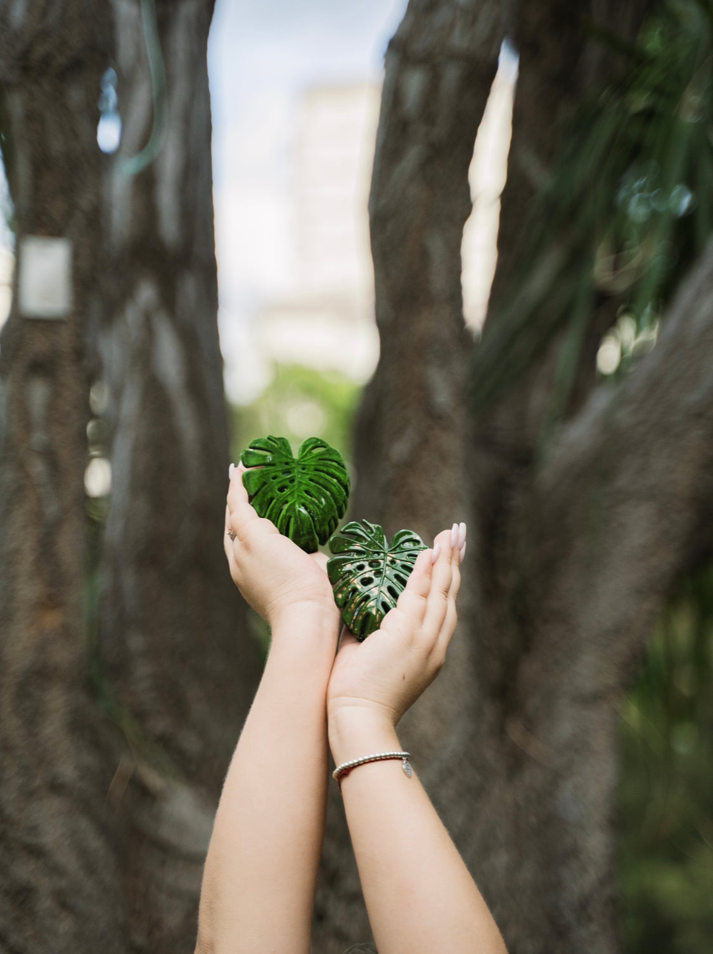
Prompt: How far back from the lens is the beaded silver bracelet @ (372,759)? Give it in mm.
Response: It's about 847 mm away.

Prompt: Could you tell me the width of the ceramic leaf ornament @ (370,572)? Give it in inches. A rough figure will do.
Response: 4 in wide.

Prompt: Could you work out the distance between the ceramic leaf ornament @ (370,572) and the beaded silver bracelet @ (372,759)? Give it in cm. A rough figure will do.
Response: About 16 cm apart.

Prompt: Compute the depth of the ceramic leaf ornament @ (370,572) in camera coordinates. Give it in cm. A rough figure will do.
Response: 94 cm.

